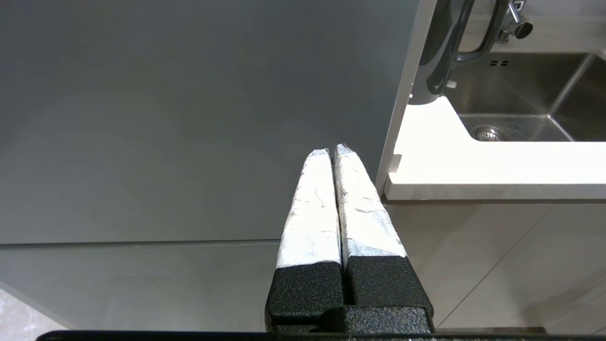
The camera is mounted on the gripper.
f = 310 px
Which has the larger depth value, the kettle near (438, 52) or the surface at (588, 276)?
Between the kettle near (438, 52) and the surface at (588, 276), the greater distance from the camera belongs to the surface at (588, 276).
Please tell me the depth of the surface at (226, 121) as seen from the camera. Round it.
The z-distance from the camera to the surface at (226, 121) is 30 cm.
